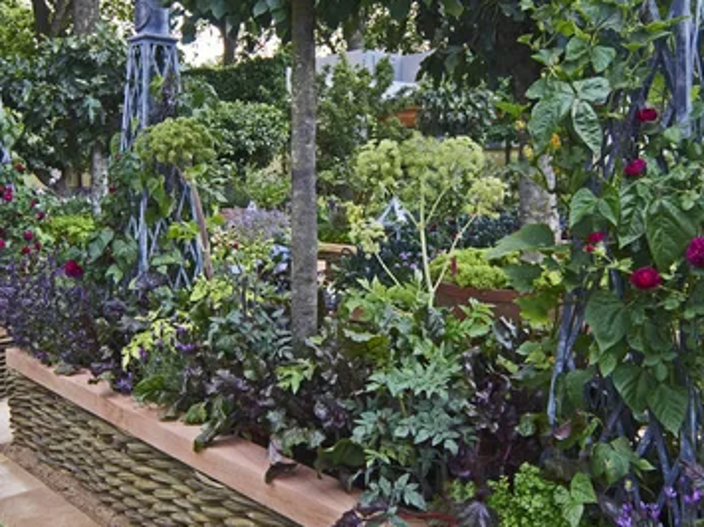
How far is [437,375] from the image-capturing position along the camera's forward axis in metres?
2.06

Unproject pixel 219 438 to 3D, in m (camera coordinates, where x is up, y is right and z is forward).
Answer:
(-0.55, -0.42, 2.49)

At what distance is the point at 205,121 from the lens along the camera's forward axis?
357 centimetres

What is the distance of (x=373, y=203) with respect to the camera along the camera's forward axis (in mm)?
2677

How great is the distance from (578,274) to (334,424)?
0.86m

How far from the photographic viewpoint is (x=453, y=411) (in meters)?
2.05

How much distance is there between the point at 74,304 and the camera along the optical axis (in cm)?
349

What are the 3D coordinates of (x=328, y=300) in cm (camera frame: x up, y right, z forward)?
(-15, -10, 322)

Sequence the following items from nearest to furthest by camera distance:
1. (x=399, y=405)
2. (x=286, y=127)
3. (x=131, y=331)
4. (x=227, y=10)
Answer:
(x=399, y=405) → (x=227, y=10) → (x=131, y=331) → (x=286, y=127)

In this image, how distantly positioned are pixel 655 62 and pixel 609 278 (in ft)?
1.55

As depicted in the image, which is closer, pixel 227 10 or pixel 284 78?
pixel 227 10

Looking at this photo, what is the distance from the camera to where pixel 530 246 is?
1.71 metres

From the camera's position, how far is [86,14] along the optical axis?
12838mm

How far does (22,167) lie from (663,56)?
5.28 meters

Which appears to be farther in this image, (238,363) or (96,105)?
(96,105)

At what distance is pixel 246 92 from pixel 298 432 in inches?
535

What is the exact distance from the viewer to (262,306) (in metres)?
3.02

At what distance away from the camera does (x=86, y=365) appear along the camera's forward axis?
10.8 ft

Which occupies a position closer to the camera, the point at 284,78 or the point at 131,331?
the point at 131,331

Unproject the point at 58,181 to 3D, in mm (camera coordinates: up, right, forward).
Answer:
(1290, -4578, 12172)

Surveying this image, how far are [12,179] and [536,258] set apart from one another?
3577 millimetres

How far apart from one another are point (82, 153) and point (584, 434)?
9441 millimetres

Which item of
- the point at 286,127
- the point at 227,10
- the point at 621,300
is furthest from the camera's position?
the point at 286,127
